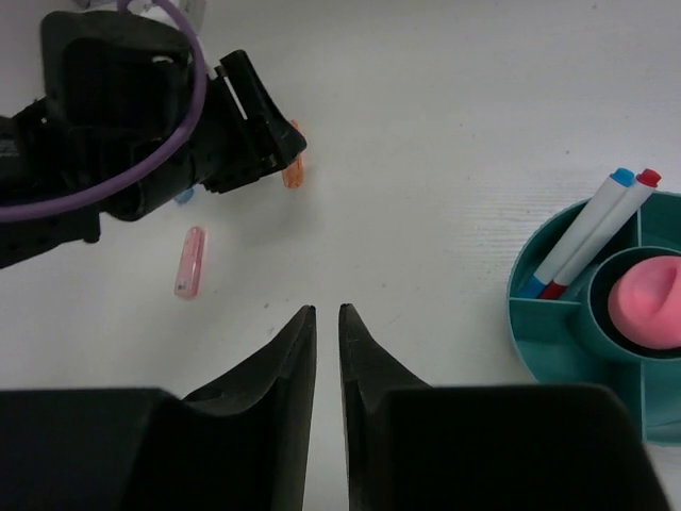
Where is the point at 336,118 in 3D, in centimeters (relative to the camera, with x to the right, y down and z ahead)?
(-0.7, -15.8, 47.5)

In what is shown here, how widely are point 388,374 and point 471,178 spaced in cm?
35.0

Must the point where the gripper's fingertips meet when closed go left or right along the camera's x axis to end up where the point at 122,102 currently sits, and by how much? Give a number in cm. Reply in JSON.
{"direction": "left", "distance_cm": 11.7}

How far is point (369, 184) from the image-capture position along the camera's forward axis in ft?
1.438

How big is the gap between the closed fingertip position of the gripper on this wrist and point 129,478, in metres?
0.119

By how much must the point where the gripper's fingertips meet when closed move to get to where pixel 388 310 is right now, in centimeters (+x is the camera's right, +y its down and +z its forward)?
(4.9, 2.9, 24.7)

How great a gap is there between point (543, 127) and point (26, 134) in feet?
1.312

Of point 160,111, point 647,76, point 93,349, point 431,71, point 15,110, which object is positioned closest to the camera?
point 160,111

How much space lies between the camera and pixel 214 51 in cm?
58.2

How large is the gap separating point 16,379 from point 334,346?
1.516 feet

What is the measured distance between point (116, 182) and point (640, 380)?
0.315 m

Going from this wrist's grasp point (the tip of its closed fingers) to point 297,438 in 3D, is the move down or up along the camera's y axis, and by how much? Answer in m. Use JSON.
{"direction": "down", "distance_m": 0.023}

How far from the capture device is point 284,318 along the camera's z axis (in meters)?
0.433

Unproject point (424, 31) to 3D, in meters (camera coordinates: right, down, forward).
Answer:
(0.090, -0.252, 0.464)

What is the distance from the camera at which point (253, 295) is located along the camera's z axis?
0.454 metres

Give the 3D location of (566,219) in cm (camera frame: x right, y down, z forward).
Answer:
(14.9, -2.6, 27.8)

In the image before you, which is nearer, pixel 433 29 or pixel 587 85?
pixel 587 85

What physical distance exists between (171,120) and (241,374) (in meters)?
0.212

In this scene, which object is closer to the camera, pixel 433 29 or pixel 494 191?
pixel 494 191

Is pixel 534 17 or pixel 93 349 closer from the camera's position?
pixel 534 17

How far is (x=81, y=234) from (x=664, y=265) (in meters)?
0.310

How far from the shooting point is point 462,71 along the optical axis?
0.433m

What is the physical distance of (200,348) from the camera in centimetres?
46.2

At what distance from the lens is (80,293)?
0.554m

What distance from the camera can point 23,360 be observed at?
22.08 inches

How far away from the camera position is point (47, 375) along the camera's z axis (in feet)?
1.765

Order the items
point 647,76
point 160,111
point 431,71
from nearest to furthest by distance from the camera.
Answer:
1. point 160,111
2. point 647,76
3. point 431,71
